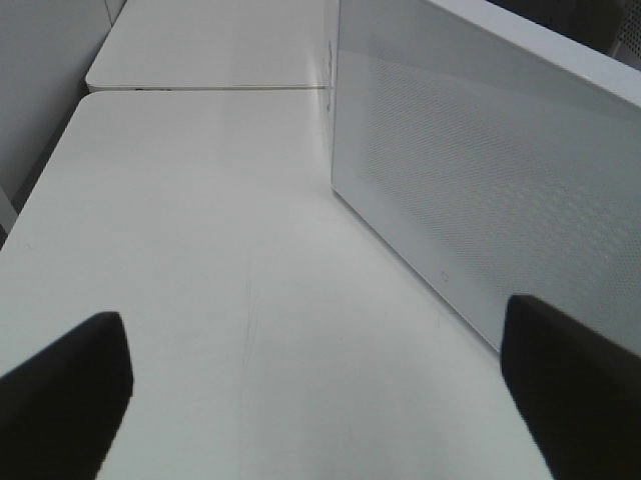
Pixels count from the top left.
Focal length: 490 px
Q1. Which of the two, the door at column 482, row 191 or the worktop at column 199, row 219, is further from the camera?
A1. worktop

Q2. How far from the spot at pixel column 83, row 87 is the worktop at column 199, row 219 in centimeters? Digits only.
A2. 37.9

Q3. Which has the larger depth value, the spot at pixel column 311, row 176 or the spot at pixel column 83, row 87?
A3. spot at pixel column 83, row 87

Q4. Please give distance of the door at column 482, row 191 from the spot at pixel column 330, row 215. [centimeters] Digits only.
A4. 21.0

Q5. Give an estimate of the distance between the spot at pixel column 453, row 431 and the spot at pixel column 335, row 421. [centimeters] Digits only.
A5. 8.8

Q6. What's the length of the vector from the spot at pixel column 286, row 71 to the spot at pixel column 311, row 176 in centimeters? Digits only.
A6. 24.6

